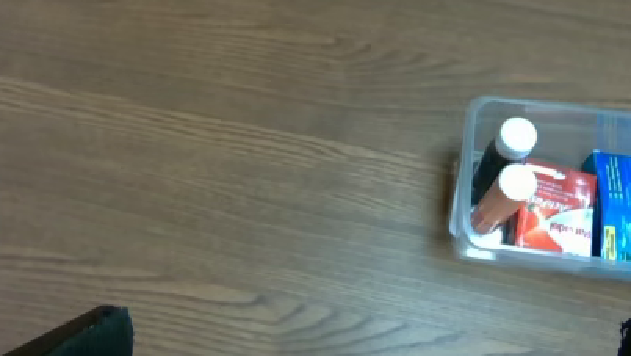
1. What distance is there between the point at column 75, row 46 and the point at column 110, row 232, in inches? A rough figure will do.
9 inches
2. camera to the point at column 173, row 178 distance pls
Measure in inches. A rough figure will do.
20 inches
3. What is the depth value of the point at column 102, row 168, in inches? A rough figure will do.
21 inches
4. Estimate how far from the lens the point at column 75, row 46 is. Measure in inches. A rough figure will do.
23 inches
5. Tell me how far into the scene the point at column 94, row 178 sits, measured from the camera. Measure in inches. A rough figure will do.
21 inches
